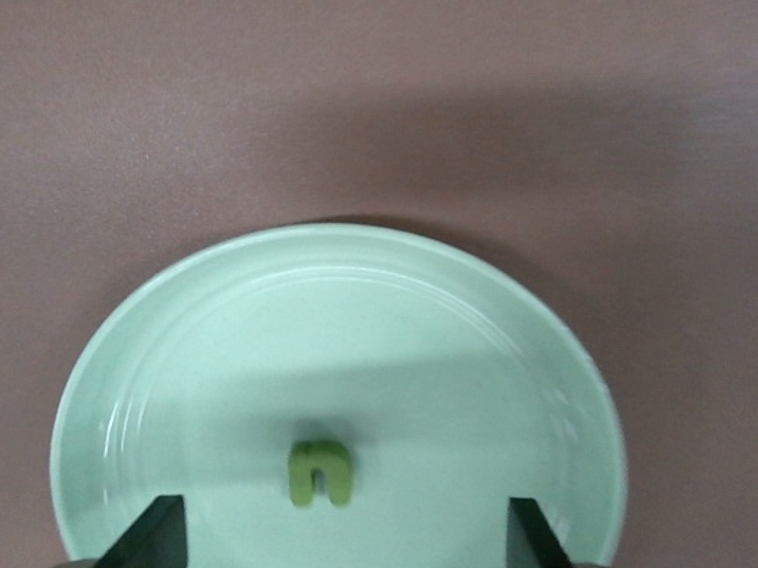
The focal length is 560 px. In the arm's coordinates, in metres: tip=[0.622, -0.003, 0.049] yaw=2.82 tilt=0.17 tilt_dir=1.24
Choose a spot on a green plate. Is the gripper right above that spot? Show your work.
Green plate: pixel (492, 341)
Where the gripper would land: (354, 449)
Offset right in the image ≈ 0.051 m
Offset up in the image ≈ 0.043 m
Image right, in the arm's axes = (cos(yaw), sin(yaw)) = (cos(2.82), sin(2.82)) = (-0.949, 0.316)
Image up, in the arm's axes = (-sin(yaw), cos(yaw)) = (-0.316, -0.949)
Move = offset right * image right + offset up * image up = 0.051 * (-0.949, 0.316) + 0.043 * (-0.316, -0.949) = (-0.062, -0.025) m
Target = tip + move = (0.622, -0.003) + (-0.062, -0.025) = (0.560, -0.028) m
Distance to move = sqrt((-0.062)^2 + (-0.025)^2) = 0.067 m
Lined up (within 0.02 m)? 0.067 >= 0.02, so no
